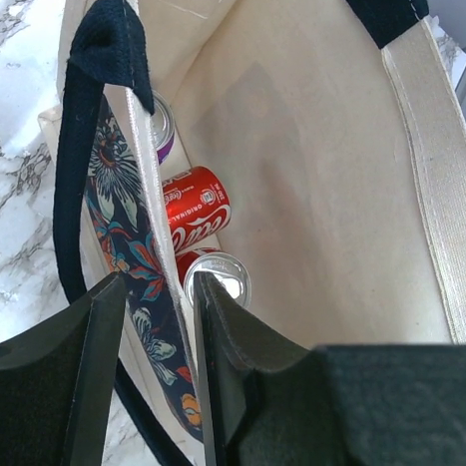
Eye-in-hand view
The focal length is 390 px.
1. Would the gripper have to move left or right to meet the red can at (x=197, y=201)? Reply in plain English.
The red can at (x=197, y=201)? right.
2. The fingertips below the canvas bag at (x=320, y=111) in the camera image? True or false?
True.
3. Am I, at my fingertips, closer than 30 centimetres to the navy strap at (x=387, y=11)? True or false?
True
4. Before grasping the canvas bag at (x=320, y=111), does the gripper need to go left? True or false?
False
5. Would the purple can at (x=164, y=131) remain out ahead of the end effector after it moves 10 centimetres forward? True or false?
True
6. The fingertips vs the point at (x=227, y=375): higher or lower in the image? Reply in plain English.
The fingertips are higher in the image.
